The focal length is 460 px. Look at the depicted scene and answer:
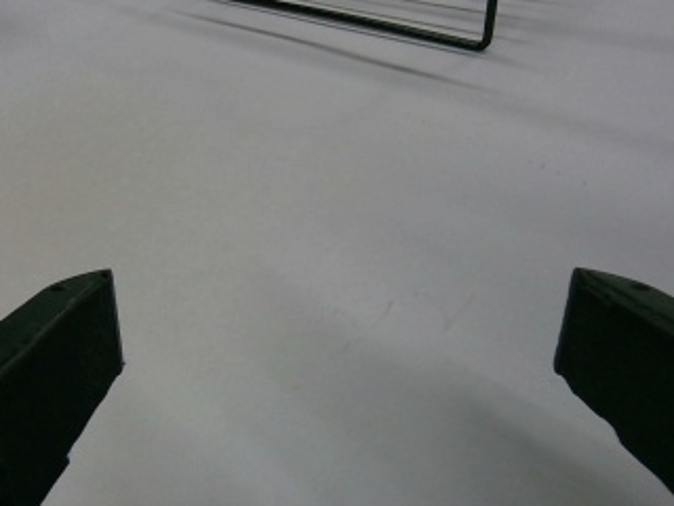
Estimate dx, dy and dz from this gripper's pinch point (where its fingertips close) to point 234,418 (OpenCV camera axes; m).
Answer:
(-0.029, 0.043, 0.022)

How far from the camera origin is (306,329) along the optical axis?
149mm

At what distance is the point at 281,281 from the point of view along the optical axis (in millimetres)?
161

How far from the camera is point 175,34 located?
28.3 cm

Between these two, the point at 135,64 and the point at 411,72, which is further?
the point at 135,64

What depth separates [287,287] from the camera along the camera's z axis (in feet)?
0.525

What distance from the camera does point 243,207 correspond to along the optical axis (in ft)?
0.607

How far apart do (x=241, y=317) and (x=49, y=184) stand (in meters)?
0.136

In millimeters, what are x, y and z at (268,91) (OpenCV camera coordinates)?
(-35, -82, 231)

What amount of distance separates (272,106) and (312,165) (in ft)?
0.164

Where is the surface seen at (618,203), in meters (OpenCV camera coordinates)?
(0.094, -0.017, 0.163)

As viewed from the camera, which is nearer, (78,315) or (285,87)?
(78,315)

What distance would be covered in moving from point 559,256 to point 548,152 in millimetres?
48

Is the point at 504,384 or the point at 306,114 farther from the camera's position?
the point at 306,114

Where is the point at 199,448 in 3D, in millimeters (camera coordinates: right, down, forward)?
(-40, 57, 130)

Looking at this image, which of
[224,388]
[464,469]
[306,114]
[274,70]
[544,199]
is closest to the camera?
[464,469]

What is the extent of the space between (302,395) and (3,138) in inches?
9.31

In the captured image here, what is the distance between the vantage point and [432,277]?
0.155 m

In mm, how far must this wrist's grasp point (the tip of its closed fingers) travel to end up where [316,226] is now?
64

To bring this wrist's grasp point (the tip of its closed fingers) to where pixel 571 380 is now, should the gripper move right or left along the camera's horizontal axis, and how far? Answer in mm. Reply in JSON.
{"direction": "right", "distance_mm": 47}

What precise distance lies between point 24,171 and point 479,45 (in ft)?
0.778

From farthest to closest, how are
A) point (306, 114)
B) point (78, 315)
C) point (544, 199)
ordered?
1. point (306, 114)
2. point (544, 199)
3. point (78, 315)

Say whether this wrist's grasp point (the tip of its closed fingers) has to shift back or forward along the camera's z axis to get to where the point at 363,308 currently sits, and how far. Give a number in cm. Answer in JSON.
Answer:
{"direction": "forward", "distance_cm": 3.8}

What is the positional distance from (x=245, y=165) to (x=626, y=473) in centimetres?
16.6

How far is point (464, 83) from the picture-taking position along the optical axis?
21.3 centimetres

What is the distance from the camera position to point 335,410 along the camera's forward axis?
132 mm

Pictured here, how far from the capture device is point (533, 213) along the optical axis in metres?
0.165
